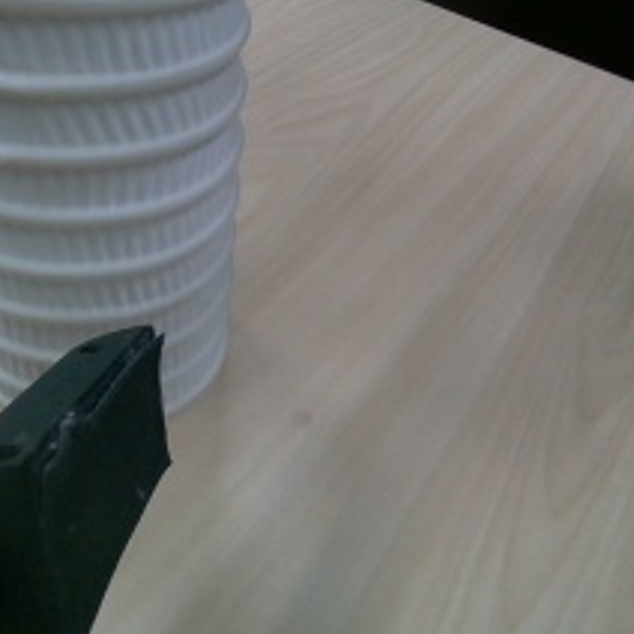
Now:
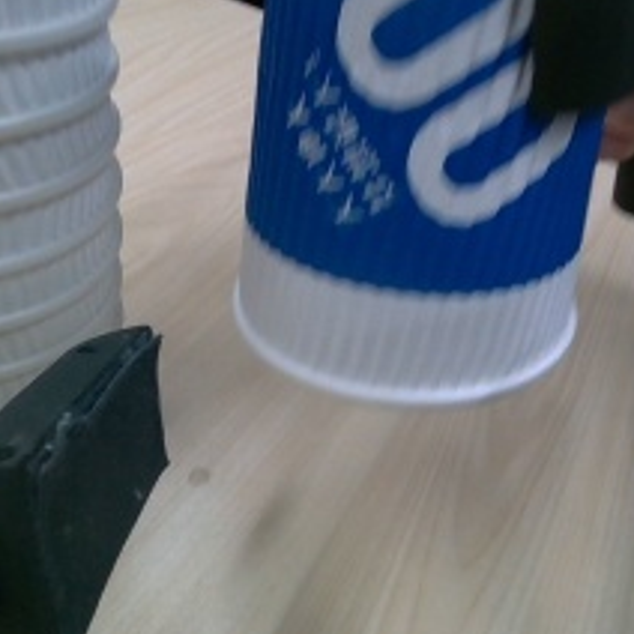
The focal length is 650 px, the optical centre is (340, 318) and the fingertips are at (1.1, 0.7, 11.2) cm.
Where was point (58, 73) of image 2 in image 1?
[208, 25]
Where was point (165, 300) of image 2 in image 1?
[262, 253]
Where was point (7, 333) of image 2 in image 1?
[143, 275]
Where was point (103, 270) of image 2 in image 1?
[223, 220]
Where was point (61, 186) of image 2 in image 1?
[199, 137]
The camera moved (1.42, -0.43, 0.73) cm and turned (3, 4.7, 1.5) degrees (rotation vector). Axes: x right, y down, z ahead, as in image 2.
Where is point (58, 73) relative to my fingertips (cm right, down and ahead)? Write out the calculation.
In image 1: (208, 25)
Lens distortion: small
Corrected for the turn = (208, 25) rotated by (-3, -4.7, -1.5) degrees = (148, 64)
Shift in x = 148 − 58 = 90 px
Pixels from centre = 148 − 340 = -192 px
Depth = (focal length × move right − pixels from centre × move ahead) / shift = (650 × 1.42 − (-192) × 0.73) / 90 = (923 − (-140.16)) / 90 = 1063.16 / 90 = 11.8 cm
Right of the camera = (x − centre x) × depth / focal length = (58 − 340) × 11.8 / 650 = -5.1 cm
Down from the camera = (y − centre y) × depth / focal length = (73 − 318) × 11.8 / 650 = -4.4 cm
Offset = (right, down, depth) − fingertips = (-5.1, -4.4, 11.8) − (1.1, 0.7, 11.2) = (-6.2, -5.1, 0.6) cm
Would closing now pinch that exact spot? no
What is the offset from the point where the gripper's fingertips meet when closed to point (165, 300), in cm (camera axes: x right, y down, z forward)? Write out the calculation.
In image 1: (262, 253)
Lens distortion: small
Corrected for the turn = (262, 253) rotated by (-3, -4.7, -1.5) degrees = (206, 289)
Shift in x = 206 − 165 = 41 px
Pixels from centre = 206 − 340 = -134 px
Depth = (focal length × move right − pixels from centre × move ahead) / shift = (650 × 1.42 − (-134) × 0.73) / 41 = (923 − (-97.82)) / 41 = 1020.82 / 41 = 24.9 cm
Right of the camera = (x − centre x) × depth / focal length = (165 − 340) × 24.9 / 650 = -6.7 cm
Down from the camera = (y − centre y) × depth / focal length = (300 − 318) × 24.9 / 650 = -0.7 cm
Offset = (right, down, depth) − fingertips = (-6.7, -0.7, 24.9) − (1.1, 0.7, 11.2) = (-7.8, -1.4, 13.7) cm
Would closing now pinch that exact spot? no
